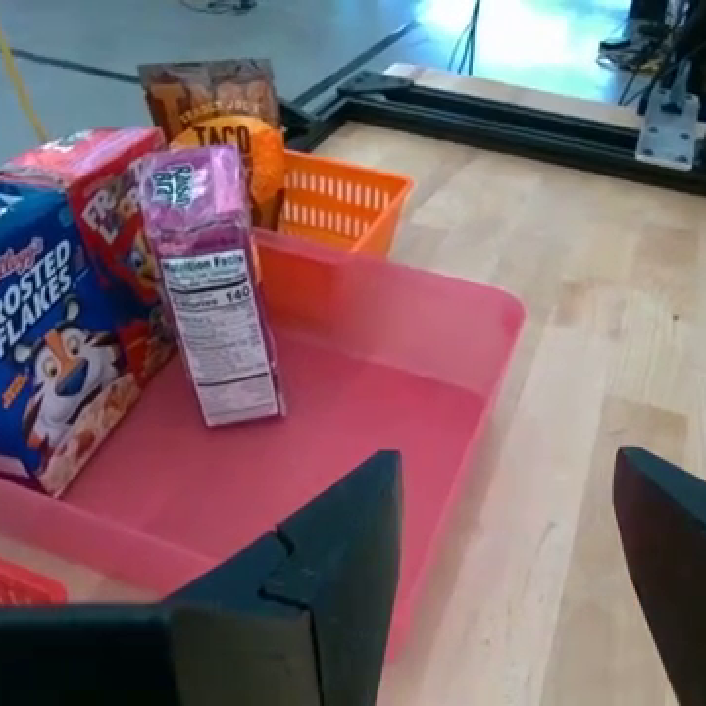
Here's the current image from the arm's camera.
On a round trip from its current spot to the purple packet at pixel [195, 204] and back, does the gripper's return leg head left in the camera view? No
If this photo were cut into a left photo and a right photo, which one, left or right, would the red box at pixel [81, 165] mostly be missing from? Right
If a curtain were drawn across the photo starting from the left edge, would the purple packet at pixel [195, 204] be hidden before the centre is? Yes
